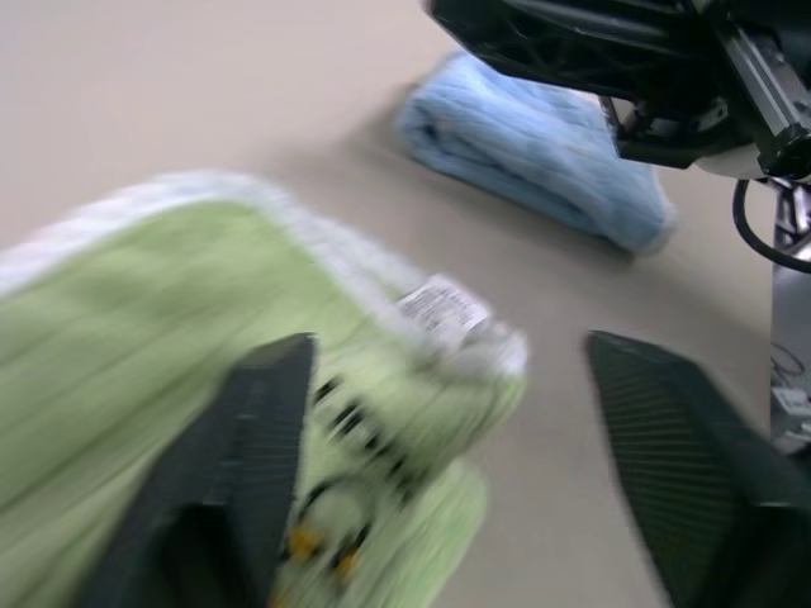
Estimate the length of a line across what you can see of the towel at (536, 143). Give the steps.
True span ~ 15.6 cm
Endpoints: (414, 92), (665, 198)
Span in the image = sqrt((665 - 414)**2 + (198 - 92)**2) = 272 px
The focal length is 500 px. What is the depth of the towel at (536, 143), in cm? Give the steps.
Distance from the camera = focal length * true span / span in the image = 500 * 15.6 / 272 = 28.7 cm
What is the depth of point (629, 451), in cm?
8.6
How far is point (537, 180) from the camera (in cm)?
28.6
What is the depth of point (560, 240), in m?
0.285
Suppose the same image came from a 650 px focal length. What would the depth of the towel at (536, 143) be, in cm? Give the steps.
Distance from the camera = focal length * true span / span in the image = 650 * 15.6 / 272 = 37.3 cm
